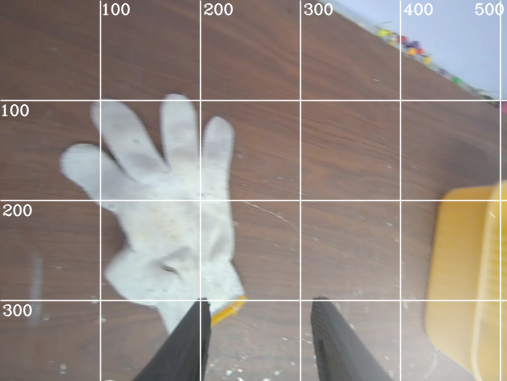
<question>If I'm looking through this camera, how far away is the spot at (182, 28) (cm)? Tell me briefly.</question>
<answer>Estimated at 20.8 cm.</answer>
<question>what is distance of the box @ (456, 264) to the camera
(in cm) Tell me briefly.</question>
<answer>About 27.8 cm from the camera.</answer>
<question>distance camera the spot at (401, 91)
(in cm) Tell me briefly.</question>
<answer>30.0 cm.</answer>
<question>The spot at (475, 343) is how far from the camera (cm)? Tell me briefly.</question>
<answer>24.7 cm, roughly.</answer>
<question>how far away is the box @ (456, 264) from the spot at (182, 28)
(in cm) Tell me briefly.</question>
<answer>Estimated: 42.1 cm.</answer>
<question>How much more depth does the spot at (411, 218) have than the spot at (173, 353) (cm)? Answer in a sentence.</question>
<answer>The spot at (411, 218) is 24.1 cm farther back.</answer>
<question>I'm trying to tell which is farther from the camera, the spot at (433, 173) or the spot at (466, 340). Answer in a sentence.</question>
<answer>My answer is the spot at (433, 173).</answer>
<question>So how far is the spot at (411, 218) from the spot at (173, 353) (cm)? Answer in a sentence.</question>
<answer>It comes to 35.0 cm.</answer>
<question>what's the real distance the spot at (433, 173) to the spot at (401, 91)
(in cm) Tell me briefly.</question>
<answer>Just about 12.8 cm.</answer>
